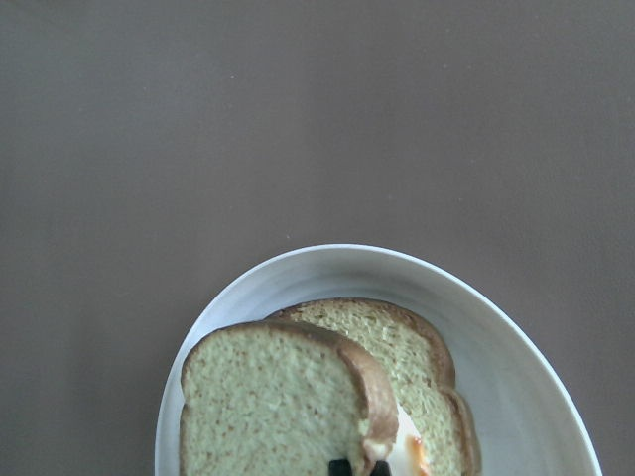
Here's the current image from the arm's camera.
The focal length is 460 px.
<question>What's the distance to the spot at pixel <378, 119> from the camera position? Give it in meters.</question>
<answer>Seen from the camera, the spot at pixel <378, 119> lies at a depth of 0.232m.</answer>
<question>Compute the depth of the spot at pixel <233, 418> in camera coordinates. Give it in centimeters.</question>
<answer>The spot at pixel <233, 418> has a depth from the camera of 18.7cm.</answer>
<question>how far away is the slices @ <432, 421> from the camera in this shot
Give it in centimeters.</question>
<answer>Relative to the camera, the slices @ <432, 421> sits at a depth of 18.3cm.</answer>
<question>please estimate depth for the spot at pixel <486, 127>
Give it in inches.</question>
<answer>In camera coordinates, the spot at pixel <486, 127> has a depth of 8.1in.</answer>
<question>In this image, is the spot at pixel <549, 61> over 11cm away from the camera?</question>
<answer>Yep</answer>
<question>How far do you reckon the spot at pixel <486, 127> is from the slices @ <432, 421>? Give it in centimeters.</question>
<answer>A string stretched from the spot at pixel <486, 127> to the slices @ <432, 421> would measure 12.9cm.</answer>
